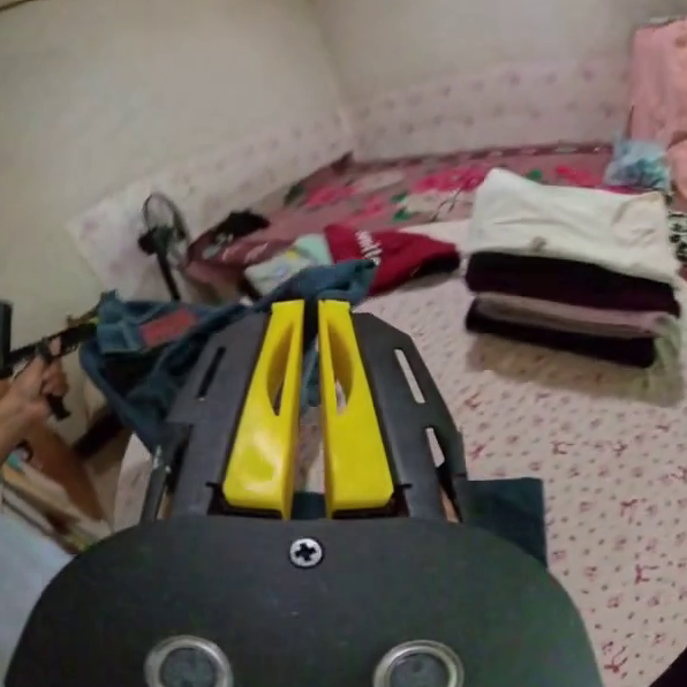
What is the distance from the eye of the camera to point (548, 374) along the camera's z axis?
0.469 meters

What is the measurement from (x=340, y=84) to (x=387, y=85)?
48.6cm

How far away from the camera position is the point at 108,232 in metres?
1.438

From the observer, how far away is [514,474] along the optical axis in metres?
0.377

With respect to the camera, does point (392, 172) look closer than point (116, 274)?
No

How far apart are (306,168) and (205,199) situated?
929mm

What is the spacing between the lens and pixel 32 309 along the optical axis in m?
1.245

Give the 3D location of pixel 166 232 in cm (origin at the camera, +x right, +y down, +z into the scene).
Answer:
(-88.8, -55.1, 140.3)

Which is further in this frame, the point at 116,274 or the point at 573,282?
the point at 116,274

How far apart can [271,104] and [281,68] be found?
0.343 metres

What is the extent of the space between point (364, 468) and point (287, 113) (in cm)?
269.8

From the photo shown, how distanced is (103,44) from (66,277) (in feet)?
4.625

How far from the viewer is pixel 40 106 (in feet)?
2.941

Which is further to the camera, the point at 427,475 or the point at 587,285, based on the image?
the point at 587,285

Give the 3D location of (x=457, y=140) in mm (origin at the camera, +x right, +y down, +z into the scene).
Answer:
(916, -1510, 2095)

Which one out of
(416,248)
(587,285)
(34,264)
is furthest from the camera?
(34,264)

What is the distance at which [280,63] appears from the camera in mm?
1844

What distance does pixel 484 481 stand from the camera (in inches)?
15.01

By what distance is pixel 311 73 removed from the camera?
207.3cm

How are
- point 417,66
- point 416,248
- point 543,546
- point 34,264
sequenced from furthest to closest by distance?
1. point 417,66
2. point 34,264
3. point 416,248
4. point 543,546

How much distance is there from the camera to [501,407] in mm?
459

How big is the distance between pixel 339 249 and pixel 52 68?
76.73 inches

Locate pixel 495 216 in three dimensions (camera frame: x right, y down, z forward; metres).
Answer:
(0.256, -0.201, 0.479)
